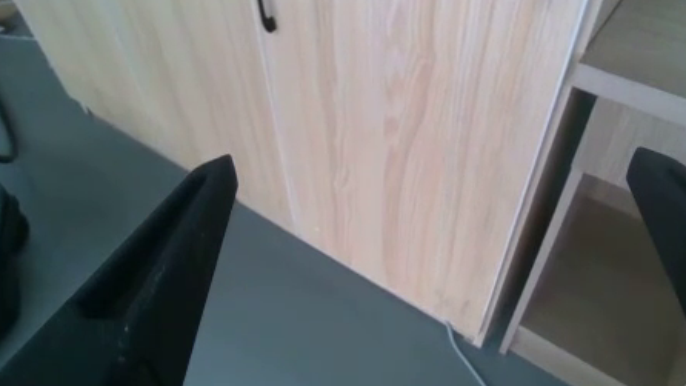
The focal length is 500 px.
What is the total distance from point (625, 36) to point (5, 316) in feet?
3.962

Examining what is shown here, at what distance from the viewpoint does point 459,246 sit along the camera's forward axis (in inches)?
30.98

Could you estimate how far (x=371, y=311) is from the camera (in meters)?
1.063

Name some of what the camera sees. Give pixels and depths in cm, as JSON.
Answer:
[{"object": "floor", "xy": [322, 351], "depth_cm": 101.8}, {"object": "cabinet", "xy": [399, 74], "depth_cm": 63.4}]

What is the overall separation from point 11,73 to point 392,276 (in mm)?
1383

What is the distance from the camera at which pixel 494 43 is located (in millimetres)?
527

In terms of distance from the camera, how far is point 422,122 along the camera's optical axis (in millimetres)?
663

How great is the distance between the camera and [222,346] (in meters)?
1.037

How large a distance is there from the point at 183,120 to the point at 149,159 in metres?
0.335

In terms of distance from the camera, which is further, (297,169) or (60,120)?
(60,120)

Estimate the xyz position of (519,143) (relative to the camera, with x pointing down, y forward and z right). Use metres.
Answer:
(-0.058, 0.590, 0.212)

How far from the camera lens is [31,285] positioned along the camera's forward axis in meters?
1.151

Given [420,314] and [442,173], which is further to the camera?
[420,314]

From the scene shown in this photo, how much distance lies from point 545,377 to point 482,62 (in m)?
0.694

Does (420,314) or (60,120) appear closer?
(420,314)

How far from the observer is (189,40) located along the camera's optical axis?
0.868m

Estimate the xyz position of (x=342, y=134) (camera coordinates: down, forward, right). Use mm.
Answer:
(-88, 781, 0)

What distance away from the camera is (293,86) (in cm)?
77.7
